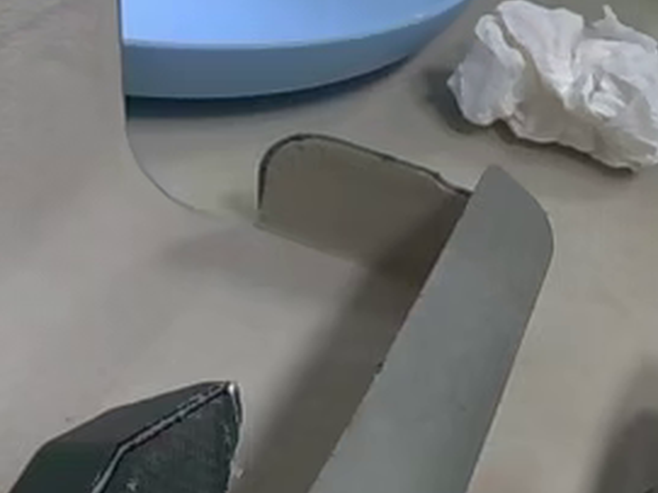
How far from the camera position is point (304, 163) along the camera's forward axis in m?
0.192

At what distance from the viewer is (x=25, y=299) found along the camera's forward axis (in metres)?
0.181

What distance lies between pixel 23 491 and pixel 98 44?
0.408ft

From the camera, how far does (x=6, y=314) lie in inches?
7.00

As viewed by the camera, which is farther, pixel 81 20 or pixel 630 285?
pixel 630 285

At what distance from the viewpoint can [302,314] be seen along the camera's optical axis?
0.185 m

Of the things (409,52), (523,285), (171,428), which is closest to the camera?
(171,428)

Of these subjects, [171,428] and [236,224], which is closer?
[171,428]

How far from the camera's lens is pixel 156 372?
0.558ft

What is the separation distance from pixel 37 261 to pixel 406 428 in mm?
88

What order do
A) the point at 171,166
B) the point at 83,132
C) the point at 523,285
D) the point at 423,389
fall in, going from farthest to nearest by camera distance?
the point at 171,166 → the point at 83,132 → the point at 523,285 → the point at 423,389

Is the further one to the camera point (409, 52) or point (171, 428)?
point (409, 52)

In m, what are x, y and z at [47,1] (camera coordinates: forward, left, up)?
(0.169, 0.045, 0.040)

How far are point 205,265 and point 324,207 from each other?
2.6cm

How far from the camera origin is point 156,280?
188 millimetres

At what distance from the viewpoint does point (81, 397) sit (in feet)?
0.538

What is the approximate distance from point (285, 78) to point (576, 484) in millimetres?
121

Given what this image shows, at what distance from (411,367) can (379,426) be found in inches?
0.48

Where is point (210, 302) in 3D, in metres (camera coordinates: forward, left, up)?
(0.185, 0.022, -0.011)

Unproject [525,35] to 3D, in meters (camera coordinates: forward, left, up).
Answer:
(0.240, -0.049, 0.053)

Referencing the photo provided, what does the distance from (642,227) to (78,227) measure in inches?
4.91

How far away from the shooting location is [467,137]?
0.244m

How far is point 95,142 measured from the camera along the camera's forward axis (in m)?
0.196
